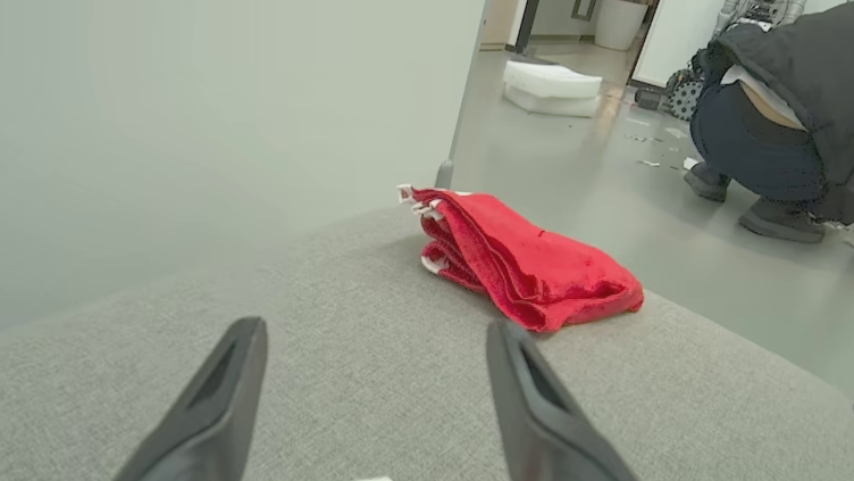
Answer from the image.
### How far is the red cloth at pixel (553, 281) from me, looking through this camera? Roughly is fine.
Its depth is about 41cm.

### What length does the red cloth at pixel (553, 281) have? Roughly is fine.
close to 17cm

